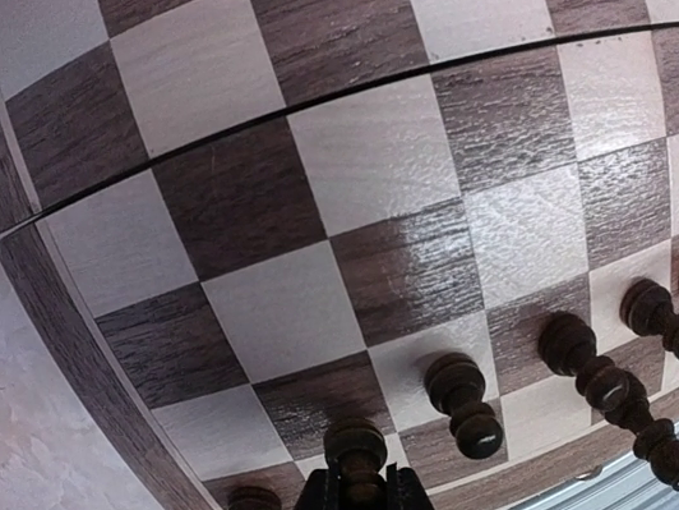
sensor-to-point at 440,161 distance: 9 cm
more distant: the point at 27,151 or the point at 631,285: the point at 631,285
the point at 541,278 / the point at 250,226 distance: 7 cm
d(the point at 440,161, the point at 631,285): 7 cm
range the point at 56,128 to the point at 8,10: 3 cm
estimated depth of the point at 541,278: 10 cm
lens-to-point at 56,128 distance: 8 cm
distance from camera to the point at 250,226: 10 cm
